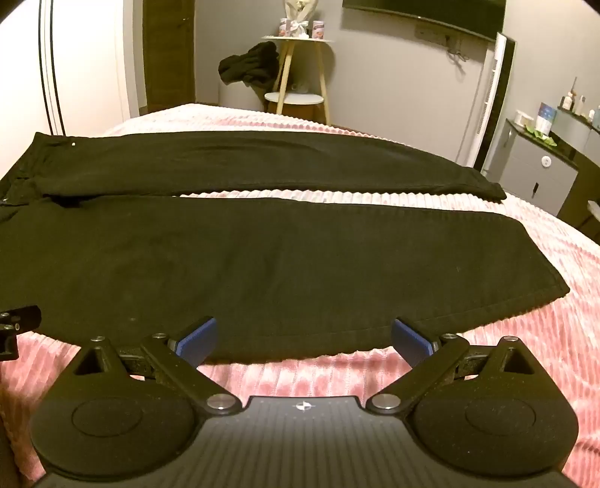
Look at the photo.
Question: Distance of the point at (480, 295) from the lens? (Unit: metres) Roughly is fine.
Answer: 0.25 metres

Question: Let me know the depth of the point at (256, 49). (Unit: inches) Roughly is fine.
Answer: 65 inches

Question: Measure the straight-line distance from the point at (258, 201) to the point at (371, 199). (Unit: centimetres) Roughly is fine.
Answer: 16 centimetres

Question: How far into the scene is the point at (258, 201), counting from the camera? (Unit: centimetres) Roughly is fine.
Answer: 35 centimetres

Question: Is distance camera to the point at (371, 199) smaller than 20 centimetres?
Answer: no

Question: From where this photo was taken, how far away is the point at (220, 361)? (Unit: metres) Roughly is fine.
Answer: 0.21 metres

